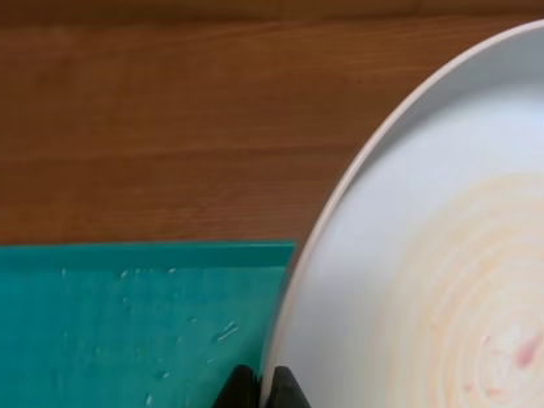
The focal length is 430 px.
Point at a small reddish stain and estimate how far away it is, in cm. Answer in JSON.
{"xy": [526, 353], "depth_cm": 12.9}
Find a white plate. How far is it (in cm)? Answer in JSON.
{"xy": [473, 340], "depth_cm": 12.4}
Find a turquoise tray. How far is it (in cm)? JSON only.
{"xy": [77, 343], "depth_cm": 30.2}
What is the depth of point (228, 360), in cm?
30.0
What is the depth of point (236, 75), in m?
0.41
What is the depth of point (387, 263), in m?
0.11
